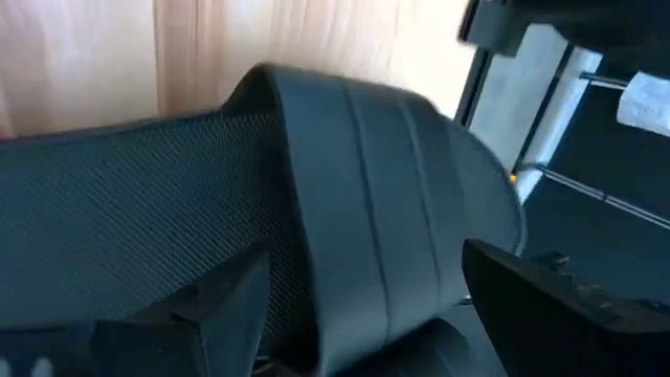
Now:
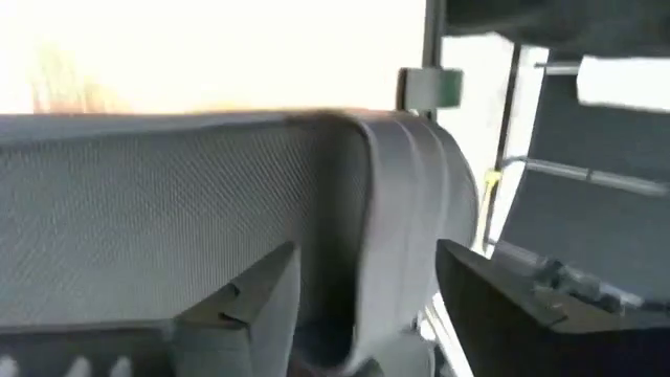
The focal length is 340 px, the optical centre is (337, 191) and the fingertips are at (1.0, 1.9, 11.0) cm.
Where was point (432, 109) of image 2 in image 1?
[491, 51]
